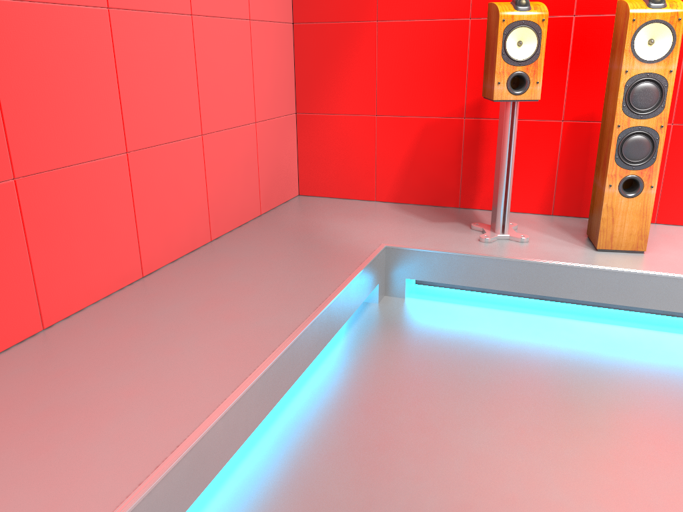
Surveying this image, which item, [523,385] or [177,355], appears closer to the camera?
[177,355]

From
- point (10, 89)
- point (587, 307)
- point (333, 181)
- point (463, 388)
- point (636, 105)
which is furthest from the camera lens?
point (333, 181)

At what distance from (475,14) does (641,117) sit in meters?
1.05

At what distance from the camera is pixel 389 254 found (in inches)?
108

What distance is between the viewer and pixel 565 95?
9.79ft

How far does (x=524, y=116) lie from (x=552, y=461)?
1956 mm

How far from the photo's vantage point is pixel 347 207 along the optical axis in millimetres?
3396

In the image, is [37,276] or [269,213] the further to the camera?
[269,213]

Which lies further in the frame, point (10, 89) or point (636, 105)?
point (636, 105)

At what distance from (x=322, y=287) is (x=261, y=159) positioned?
1193mm

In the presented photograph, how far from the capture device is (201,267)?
8.16 feet

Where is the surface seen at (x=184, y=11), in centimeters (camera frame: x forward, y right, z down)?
(244, -65, -101)

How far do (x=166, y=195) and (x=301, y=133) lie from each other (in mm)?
1300

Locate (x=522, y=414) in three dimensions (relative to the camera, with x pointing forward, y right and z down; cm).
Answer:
(189, 58, 51)

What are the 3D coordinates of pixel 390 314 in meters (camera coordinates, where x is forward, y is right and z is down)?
(2.61, 0.22, 0.26)

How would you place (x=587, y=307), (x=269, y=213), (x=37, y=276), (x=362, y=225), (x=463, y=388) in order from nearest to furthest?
1. (x=37, y=276)
2. (x=463, y=388)
3. (x=587, y=307)
4. (x=362, y=225)
5. (x=269, y=213)

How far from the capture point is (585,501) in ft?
5.01

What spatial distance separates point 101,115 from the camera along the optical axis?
2.07 m

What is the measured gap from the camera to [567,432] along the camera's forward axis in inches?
70.8

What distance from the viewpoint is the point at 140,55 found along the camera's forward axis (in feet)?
7.28

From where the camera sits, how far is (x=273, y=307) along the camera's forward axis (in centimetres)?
209

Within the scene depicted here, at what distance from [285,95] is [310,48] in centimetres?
30

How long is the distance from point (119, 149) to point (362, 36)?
5.39 feet
